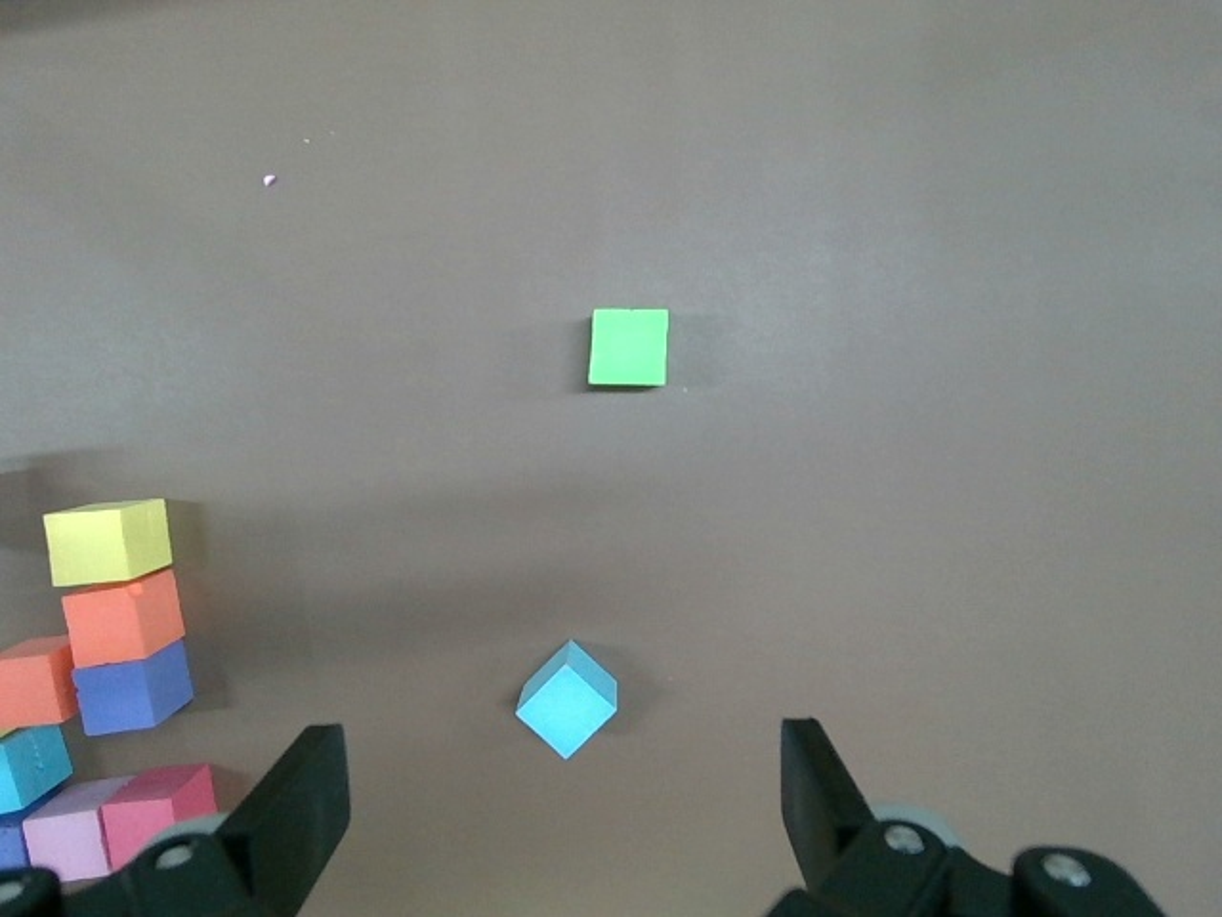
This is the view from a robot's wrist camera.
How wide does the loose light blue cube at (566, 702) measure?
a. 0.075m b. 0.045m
a
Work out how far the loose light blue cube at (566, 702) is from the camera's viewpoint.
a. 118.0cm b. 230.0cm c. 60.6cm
c
